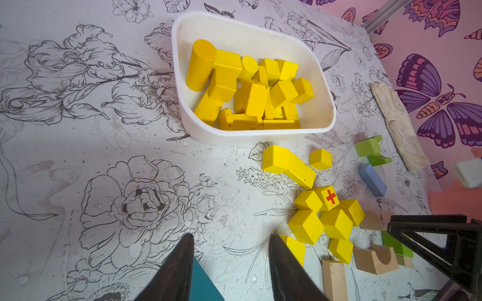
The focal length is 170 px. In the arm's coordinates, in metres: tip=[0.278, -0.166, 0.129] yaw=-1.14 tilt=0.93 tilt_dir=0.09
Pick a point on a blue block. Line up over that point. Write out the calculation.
Blue block: at (372, 179)
Where the gripper would land: (191, 232)
Offset right in the image ≈ 0.345 m
Offset up in the image ≈ 0.080 m
Image right, in the arm's axes = (cos(yaw), sin(yaw)) = (cos(-1.14), sin(-1.14)) = (0.418, -0.909)
Image up, in the arm's axes = (-sin(yaw), cos(yaw)) = (0.909, 0.418)
Move = offset right × image right + offset up × image up = 0.345 × (0.418, -0.909) + 0.080 × (0.909, 0.418) = (0.217, -0.280) m
Target = tip + move = (0.278, -0.166) + (0.217, -0.280) = (0.495, -0.446) m
Distance to move = √(0.217² + (-0.280)²) = 0.354 m
Already lined up (within 0.02 m)? 0.354 ≥ 0.02, so no
